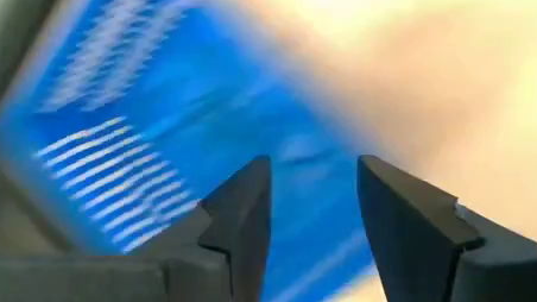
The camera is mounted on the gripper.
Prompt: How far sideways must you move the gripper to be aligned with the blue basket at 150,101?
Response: Left by 8 cm

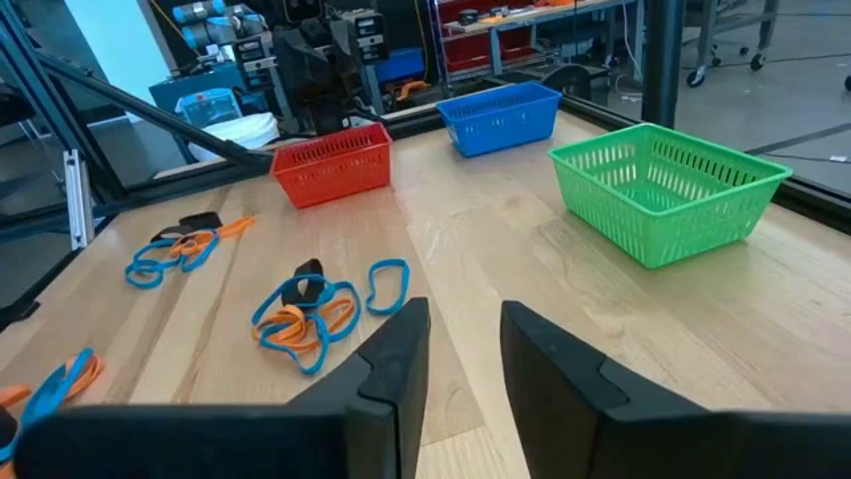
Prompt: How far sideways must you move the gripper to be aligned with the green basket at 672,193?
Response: Right by 22 cm

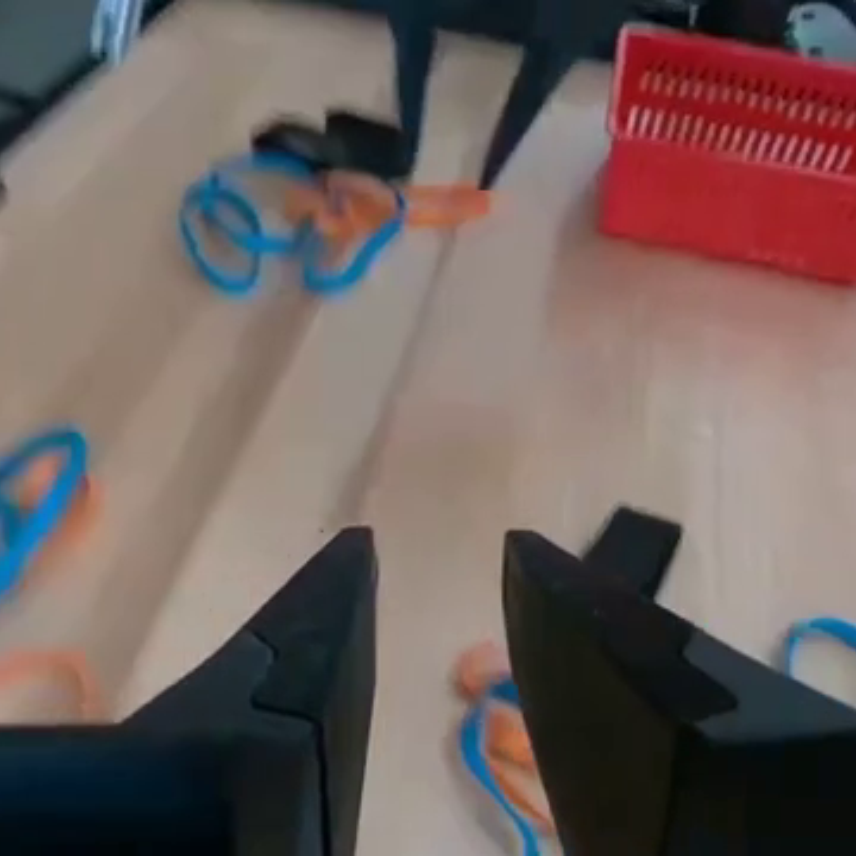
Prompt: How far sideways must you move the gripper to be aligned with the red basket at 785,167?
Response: Right by 16 cm

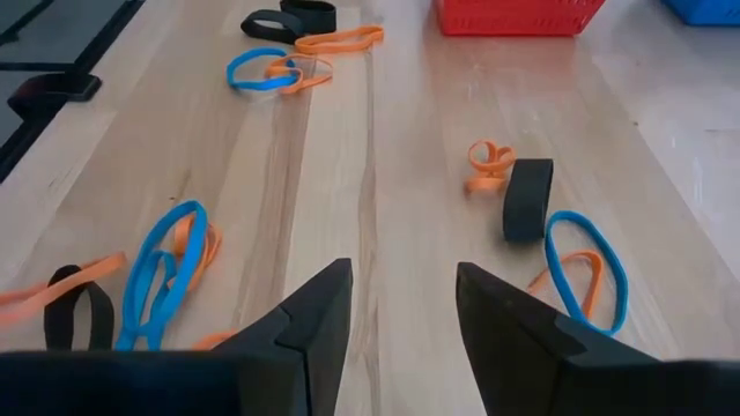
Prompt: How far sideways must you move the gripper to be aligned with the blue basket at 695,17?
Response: Right by 29 cm

